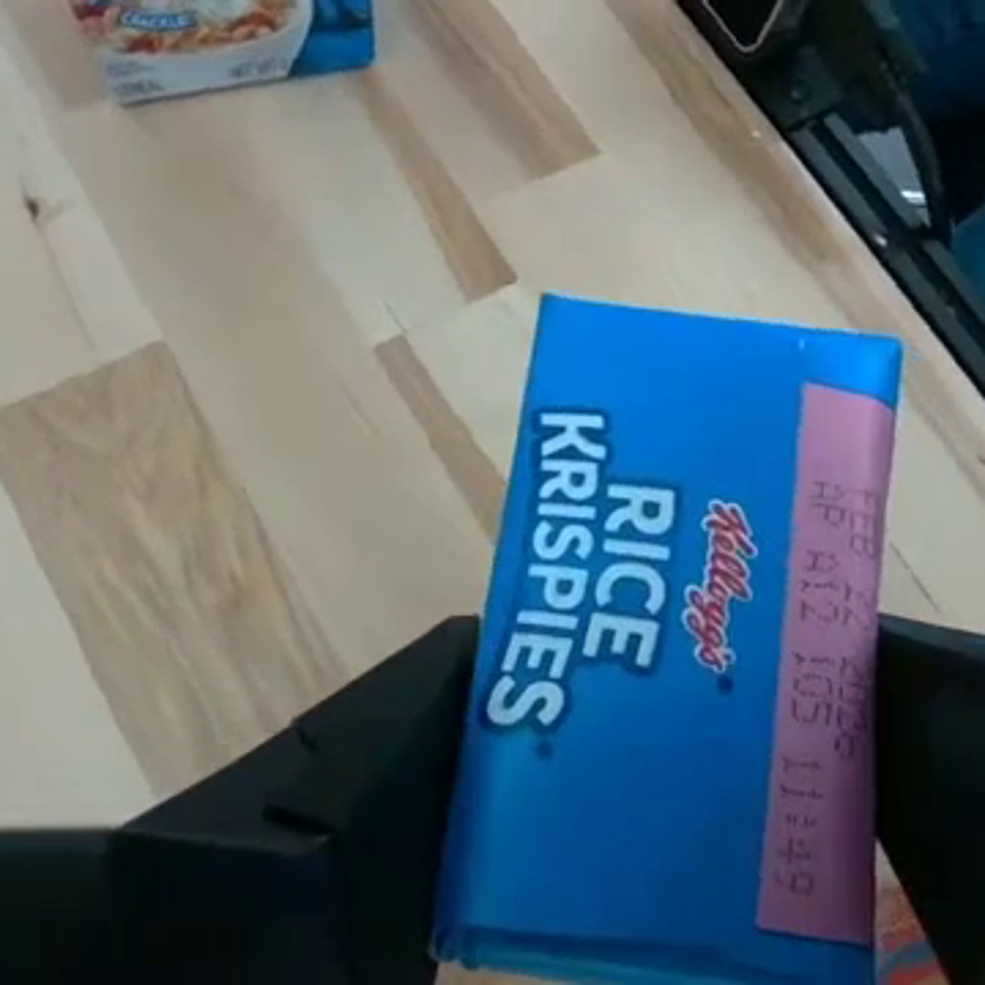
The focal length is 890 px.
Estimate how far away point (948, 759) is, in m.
0.076
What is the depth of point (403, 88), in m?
0.263
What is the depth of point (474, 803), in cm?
8.1
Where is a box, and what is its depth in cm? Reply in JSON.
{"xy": [173, 45], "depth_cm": 23.1}
